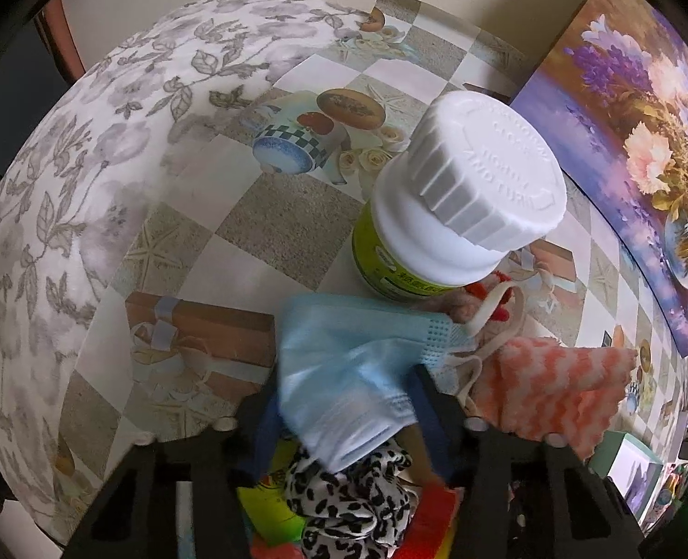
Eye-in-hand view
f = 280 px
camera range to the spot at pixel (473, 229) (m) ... 0.066
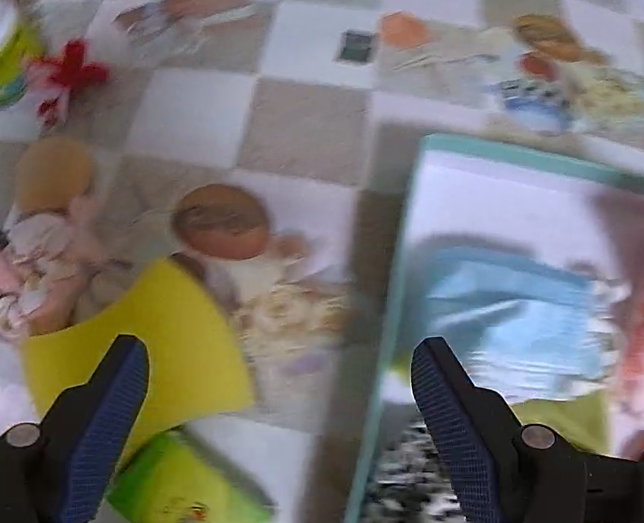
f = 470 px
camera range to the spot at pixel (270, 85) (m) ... 0.248
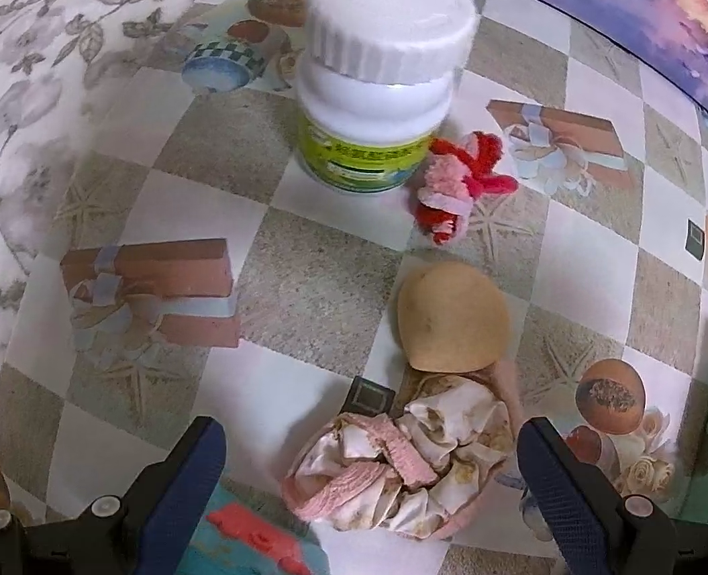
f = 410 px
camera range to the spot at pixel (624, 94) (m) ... 0.221
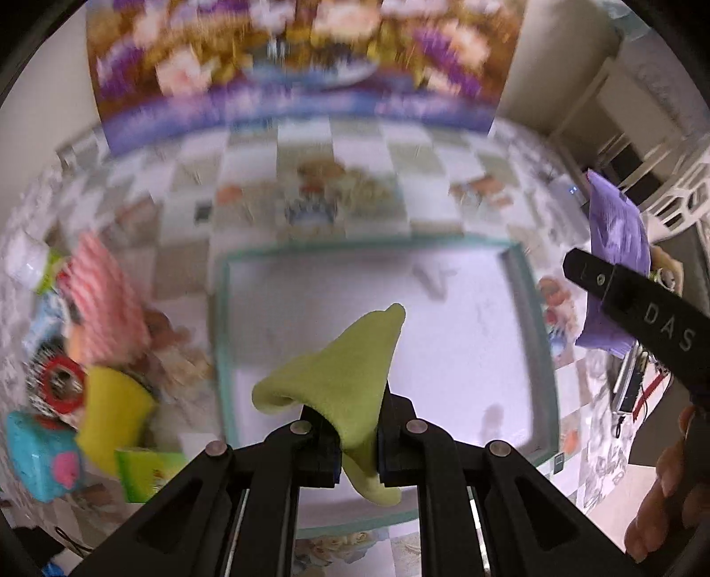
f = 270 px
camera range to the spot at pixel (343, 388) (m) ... 0.085
